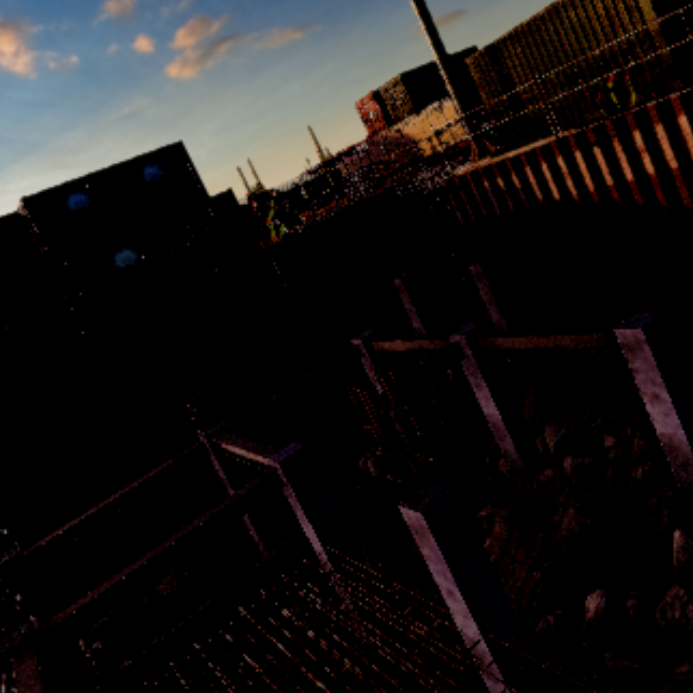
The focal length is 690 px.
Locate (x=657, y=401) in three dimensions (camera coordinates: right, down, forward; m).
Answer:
(5.46, 0.93, 11.57)

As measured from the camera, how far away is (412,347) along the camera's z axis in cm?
1830

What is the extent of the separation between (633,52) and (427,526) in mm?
9654

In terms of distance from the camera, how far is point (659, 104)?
11243 millimetres

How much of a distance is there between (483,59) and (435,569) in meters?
12.3

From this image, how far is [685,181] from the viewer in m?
11.6

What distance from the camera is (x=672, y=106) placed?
11149 millimetres

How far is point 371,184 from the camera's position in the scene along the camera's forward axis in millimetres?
37650

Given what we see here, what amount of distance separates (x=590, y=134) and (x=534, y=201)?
2.53m

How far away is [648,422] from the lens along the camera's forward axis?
13902 millimetres

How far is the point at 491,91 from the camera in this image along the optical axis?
16.7m

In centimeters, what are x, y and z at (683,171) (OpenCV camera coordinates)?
(612, -317, 1152)

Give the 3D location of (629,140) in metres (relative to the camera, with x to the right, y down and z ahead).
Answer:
(5.43, -3.91, 12.20)

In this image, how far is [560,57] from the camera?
14.0 meters

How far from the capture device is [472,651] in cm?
1005
